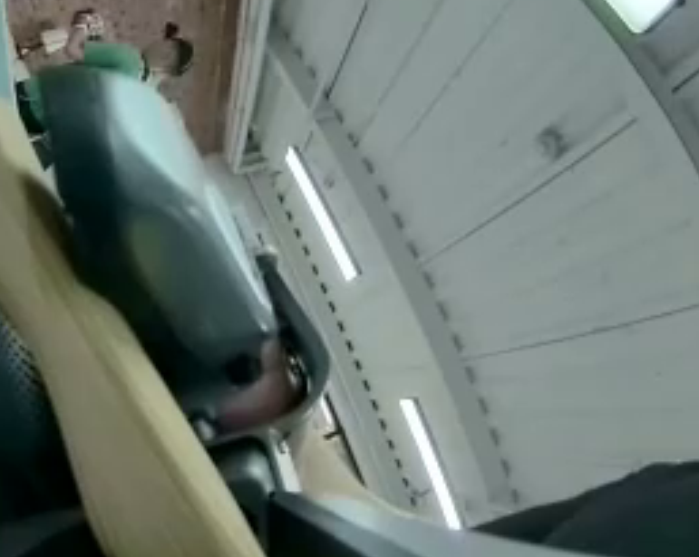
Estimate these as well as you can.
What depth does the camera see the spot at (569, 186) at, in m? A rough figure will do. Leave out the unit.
1.90
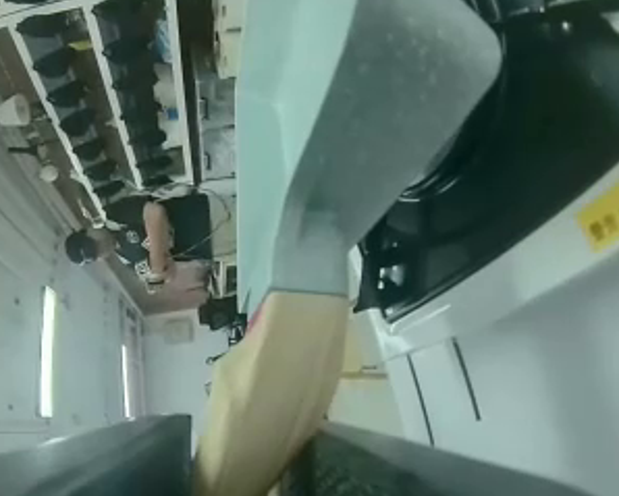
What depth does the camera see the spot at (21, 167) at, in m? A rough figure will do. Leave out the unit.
2.21
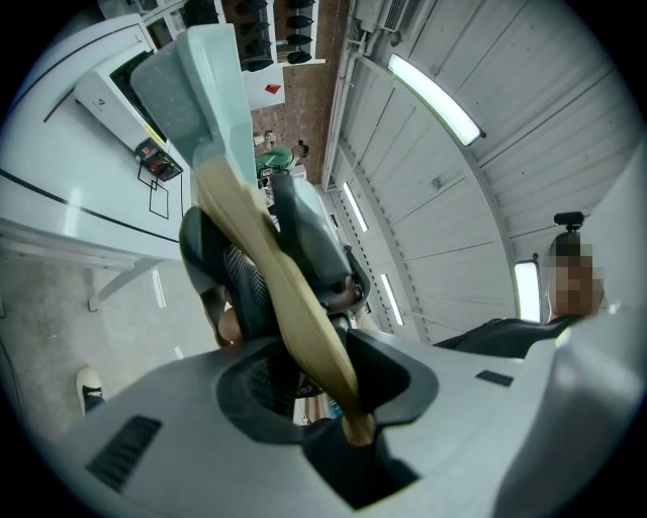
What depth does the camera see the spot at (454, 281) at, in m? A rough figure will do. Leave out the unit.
1.74
